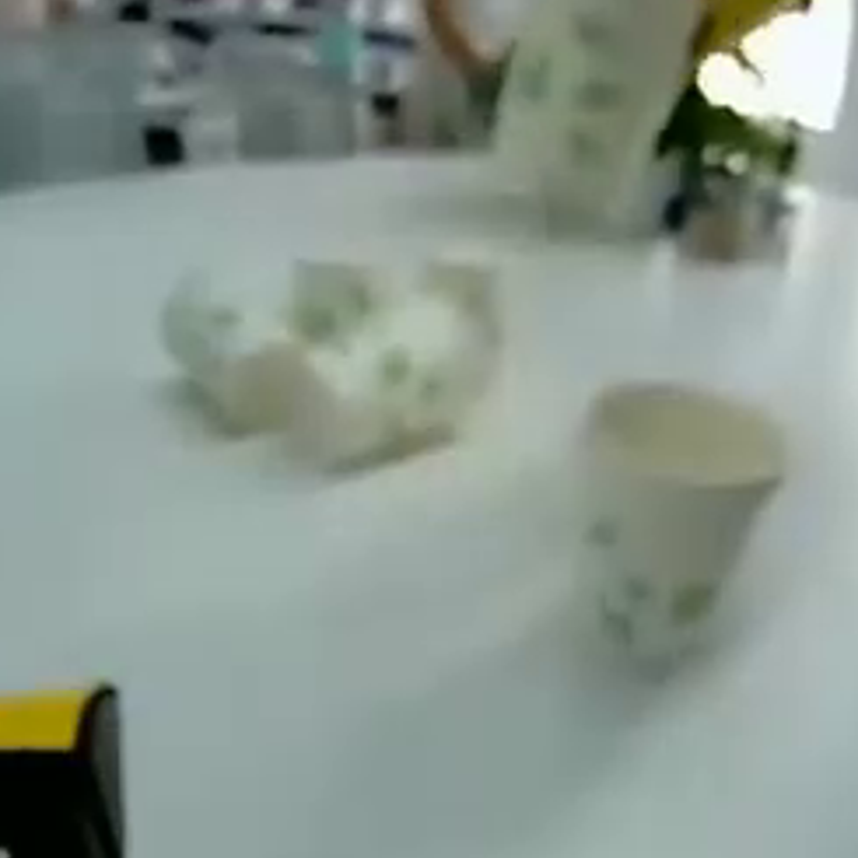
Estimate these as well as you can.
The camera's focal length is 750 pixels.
Input: What's the minimum gripper opening that fits around the upright paper cup near (x=677, y=523)?
Output: 5.5 cm
Input: Depth reading at the upright paper cup near (x=677, y=523)?
Output: 22.5 cm
Input: The small potted plant near (x=726, y=180) or the white table near (x=8, y=527): which one is farther away from the camera?
Output: the small potted plant
Input: How long is it, the upright paper cup near (x=677, y=523)?
Output: 10.1 cm
